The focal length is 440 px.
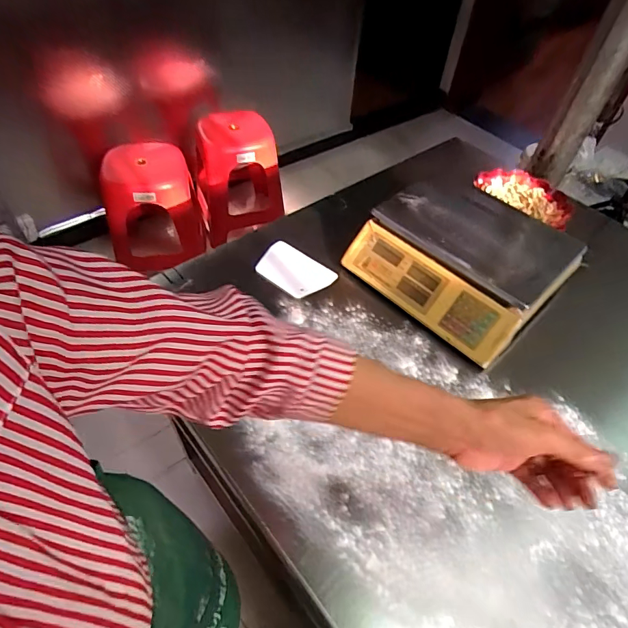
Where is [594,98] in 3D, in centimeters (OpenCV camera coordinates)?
(70.6, -54.2, 110.5)

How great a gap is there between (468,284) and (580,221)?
68.1cm

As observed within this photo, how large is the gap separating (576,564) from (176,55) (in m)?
2.557

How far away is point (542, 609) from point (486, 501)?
13.2cm

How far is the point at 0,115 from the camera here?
1535 mm

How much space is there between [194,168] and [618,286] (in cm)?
187.2

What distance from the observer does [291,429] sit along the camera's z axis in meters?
0.671

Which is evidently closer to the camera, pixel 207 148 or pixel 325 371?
pixel 325 371

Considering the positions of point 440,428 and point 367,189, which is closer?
point 440,428

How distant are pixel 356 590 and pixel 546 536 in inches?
10.63

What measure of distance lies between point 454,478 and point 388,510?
0.366 feet

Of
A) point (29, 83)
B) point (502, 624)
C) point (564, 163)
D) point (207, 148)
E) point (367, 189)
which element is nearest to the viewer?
point (502, 624)

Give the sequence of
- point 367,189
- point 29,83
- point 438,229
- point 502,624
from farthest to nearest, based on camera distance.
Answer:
1. point 29,83
2. point 367,189
3. point 438,229
4. point 502,624

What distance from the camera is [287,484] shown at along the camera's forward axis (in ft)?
2.009

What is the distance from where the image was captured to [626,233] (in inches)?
47.63

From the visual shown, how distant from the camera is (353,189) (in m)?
1.105

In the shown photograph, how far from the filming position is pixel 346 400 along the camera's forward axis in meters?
0.372

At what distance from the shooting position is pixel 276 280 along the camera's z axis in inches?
34.65

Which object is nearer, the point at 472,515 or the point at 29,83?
the point at 472,515

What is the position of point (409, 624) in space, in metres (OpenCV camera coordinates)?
(0.111, 0.362, 0.514)

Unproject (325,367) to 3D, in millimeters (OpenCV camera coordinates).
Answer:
(10, 45, 366)

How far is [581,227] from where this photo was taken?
4.036 feet

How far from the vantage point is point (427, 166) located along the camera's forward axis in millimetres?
1121
